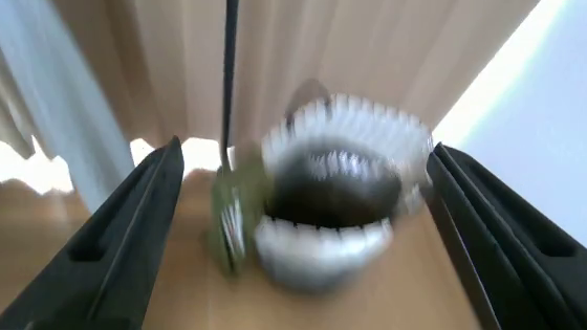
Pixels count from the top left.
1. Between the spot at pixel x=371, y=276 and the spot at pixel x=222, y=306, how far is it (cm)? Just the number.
48.6
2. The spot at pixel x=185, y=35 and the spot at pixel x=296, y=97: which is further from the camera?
spot at pixel x=296, y=97
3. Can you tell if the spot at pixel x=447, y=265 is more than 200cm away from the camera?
no
